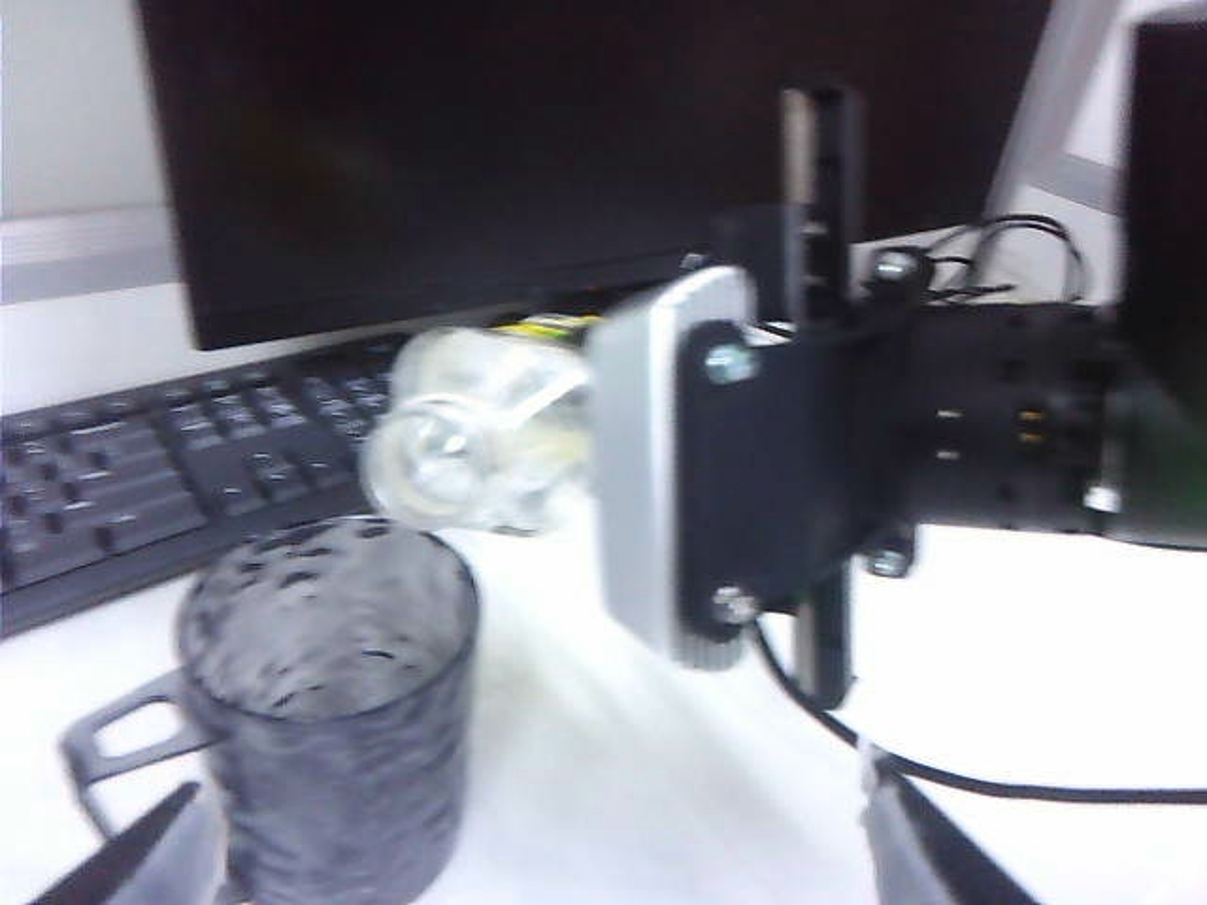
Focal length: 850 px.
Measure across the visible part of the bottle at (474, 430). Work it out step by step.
Actual span: about 5.3 cm
Opposite edges: (471, 528), (479, 330)
Span in the image = sqrt((479 - 471)^2 + (528 - 330)^2) = 198 px
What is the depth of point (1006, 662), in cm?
37.3
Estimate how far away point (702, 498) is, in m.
0.154
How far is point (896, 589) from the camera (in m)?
0.404
